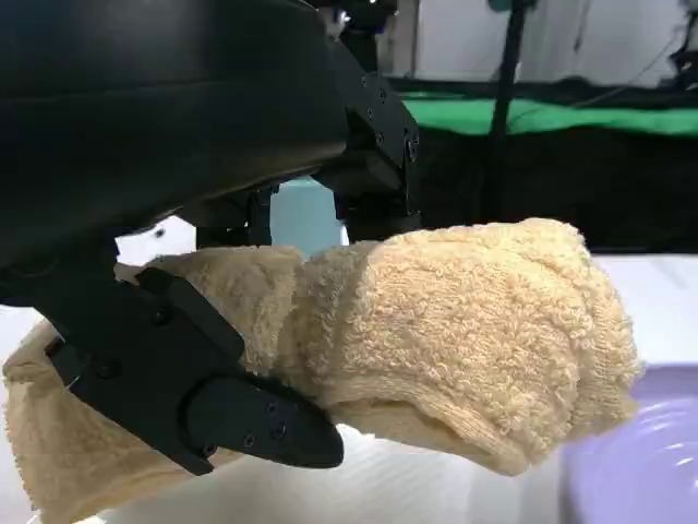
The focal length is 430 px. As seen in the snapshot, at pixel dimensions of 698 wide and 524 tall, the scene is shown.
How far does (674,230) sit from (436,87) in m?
0.569

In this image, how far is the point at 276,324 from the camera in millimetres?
99

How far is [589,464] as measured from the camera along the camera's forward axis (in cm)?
19.9

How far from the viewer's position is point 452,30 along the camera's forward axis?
5.836ft

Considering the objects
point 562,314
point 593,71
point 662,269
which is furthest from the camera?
point 593,71

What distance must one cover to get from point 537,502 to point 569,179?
624 mm

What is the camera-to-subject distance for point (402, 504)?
0.604ft

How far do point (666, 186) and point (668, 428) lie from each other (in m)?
0.573

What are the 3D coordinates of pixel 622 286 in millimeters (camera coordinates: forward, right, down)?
(374, 234, 20)

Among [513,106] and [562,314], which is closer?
[562,314]

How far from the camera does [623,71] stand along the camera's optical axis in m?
1.644

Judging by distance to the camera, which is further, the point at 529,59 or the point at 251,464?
the point at 529,59

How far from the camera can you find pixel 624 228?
686 millimetres

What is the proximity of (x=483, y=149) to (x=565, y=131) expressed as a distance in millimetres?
130

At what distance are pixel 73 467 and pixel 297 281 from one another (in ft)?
0.200

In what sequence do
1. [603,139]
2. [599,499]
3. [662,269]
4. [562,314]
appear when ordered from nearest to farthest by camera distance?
[562,314] → [599,499] → [662,269] → [603,139]

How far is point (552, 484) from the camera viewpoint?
0.192m

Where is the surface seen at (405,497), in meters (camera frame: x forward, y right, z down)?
(0.187, 0.022, 0.103)

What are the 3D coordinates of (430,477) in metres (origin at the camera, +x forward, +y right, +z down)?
(0.196, 0.035, 0.099)

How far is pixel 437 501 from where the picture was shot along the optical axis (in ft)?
0.608

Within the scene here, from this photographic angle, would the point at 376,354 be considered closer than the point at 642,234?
Yes

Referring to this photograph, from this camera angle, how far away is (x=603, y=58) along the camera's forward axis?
1.654 m

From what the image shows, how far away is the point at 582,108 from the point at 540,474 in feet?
2.470
